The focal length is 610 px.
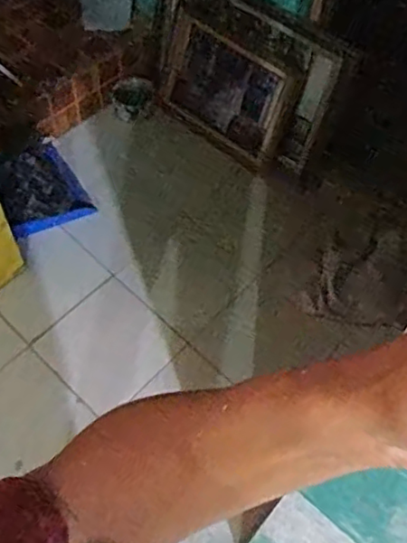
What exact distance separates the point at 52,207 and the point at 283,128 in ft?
2.372

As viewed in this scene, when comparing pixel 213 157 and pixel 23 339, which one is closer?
pixel 23 339

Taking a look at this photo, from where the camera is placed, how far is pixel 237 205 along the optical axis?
6.207 ft

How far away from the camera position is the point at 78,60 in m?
1.938

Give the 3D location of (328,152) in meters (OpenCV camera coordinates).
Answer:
(0.372, -0.356, 1.805)

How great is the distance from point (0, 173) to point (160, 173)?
1.690 feet

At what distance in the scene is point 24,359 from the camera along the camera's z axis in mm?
1602

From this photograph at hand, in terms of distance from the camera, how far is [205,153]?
196.6 centimetres

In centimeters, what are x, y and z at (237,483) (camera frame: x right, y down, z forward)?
(1.5, 9.4, 28.3)

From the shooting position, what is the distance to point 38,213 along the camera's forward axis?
1.725 m

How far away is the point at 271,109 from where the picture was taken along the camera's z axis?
6.051ft

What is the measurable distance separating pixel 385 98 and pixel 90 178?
0.914 m

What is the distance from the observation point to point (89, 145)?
1.982 meters

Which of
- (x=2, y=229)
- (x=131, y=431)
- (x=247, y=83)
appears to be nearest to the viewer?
(x=131, y=431)

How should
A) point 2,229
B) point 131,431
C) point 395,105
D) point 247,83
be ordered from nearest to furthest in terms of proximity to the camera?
point 131,431, point 2,229, point 395,105, point 247,83

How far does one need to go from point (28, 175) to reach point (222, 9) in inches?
30.20

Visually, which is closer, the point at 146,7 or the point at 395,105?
the point at 395,105

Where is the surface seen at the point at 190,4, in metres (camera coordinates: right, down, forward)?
(-0.041, -0.836, 1.848)

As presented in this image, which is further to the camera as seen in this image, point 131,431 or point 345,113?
point 345,113

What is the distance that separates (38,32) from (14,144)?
1.193ft

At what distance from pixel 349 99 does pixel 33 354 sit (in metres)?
1.117

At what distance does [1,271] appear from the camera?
1.626 metres

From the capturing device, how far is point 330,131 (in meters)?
1.780
